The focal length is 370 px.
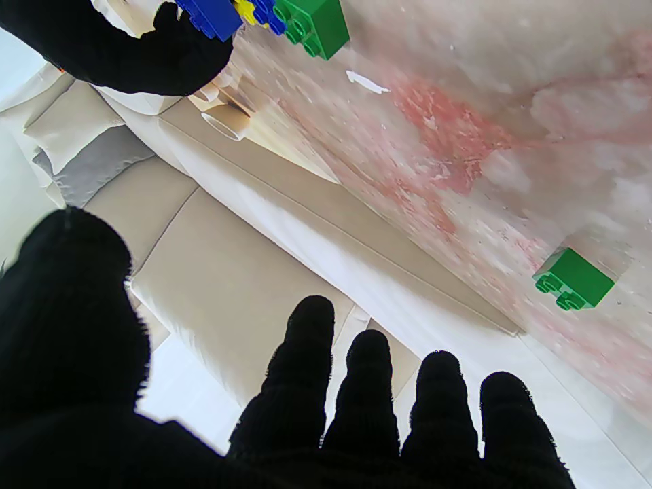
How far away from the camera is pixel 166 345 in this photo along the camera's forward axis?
584mm

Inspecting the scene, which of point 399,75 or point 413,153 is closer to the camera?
point 399,75

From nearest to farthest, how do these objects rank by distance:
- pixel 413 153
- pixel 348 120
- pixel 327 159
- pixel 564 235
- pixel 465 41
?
1. pixel 465 41
2. pixel 564 235
3. pixel 413 153
4. pixel 348 120
5. pixel 327 159

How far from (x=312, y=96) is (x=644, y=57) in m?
0.273

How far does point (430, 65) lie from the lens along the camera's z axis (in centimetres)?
17.5

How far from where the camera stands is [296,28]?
7.94 inches

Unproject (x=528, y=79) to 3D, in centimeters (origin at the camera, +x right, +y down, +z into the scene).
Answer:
(7.6, -6.2, 13.7)

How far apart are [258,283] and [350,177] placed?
22.7 cm

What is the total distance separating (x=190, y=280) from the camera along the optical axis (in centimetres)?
61.1

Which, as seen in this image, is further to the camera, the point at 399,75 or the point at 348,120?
the point at 348,120

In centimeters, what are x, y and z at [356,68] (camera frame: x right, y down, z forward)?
(2.0, -11.0, 23.3)

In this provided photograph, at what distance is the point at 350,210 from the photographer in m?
0.586

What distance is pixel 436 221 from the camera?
371mm

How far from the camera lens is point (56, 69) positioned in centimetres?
88.8

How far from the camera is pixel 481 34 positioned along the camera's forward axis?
137 millimetres

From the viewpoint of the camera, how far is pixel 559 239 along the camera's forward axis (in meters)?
0.215

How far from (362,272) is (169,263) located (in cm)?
32.6

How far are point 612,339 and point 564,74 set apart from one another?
9.56 inches

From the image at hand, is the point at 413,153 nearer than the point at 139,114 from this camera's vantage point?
Yes

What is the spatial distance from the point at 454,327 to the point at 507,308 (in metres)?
0.082

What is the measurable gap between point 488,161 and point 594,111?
80 millimetres

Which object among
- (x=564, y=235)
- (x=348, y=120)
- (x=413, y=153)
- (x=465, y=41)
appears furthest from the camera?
(x=348, y=120)

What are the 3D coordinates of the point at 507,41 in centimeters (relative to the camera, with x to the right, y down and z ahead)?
(6.5, -7.3, 13.1)
